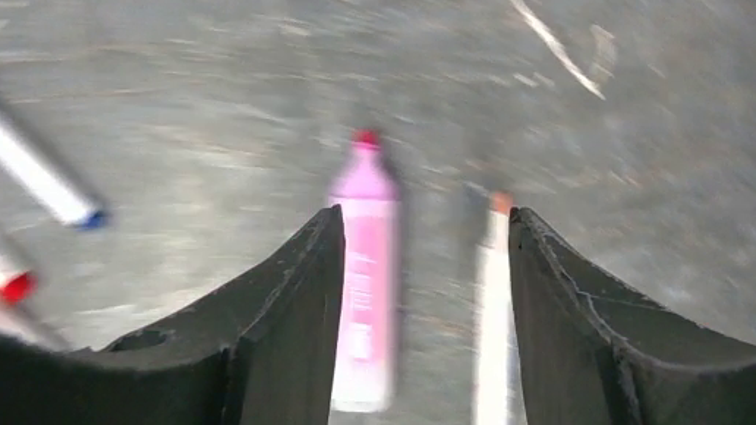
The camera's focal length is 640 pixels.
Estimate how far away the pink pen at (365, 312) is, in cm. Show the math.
Physical span ≈ 10.6 cm
Opposite edges: (364, 131), (366, 412)
Apparent span = √((366 − 364)² + (412 − 131)²) = 281 px
Distance from the camera = focal length × physical span / apparent span = 640 × 10.6 / 281 = 24.1 cm
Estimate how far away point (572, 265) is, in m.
0.105
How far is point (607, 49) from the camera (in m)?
0.242
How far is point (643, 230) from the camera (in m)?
0.243
